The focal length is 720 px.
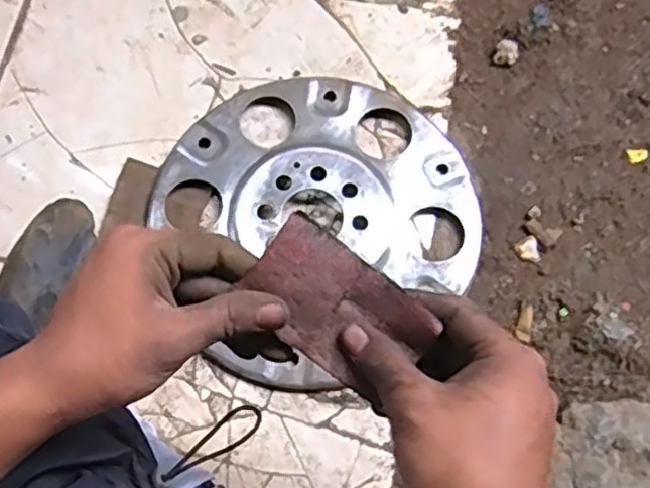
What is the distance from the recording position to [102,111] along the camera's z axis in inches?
25.06

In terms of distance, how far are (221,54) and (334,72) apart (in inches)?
4.06

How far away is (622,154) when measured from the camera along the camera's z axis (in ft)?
2.031

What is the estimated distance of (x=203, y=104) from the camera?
63.5cm

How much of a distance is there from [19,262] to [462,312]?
0.298m

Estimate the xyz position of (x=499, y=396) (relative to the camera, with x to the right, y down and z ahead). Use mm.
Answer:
(77, 68, 320)

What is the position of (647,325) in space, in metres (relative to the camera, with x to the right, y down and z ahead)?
(0.249, 0.063, 0.567)

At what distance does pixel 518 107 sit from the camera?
2.089ft

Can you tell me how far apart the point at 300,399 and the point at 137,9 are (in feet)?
1.275

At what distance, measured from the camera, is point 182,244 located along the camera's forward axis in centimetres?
35.1

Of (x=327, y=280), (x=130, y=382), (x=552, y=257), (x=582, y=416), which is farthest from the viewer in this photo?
(x=552, y=257)

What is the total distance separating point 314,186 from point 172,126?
0.140 meters

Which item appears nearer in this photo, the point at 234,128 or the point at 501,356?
the point at 501,356

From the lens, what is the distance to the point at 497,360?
1.106 feet

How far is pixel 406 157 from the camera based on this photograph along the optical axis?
61.0 cm

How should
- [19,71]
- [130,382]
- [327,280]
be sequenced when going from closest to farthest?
[130,382] < [327,280] < [19,71]

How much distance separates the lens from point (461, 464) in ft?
1.002

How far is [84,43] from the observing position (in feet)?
2.174

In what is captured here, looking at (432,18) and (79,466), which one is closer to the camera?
(79,466)

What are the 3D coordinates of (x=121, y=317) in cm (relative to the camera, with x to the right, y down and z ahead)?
(-9.3, 3.3, 32.5)

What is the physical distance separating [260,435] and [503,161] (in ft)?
0.991

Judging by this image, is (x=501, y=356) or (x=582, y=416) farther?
(x=582, y=416)

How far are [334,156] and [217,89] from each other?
12.7 centimetres
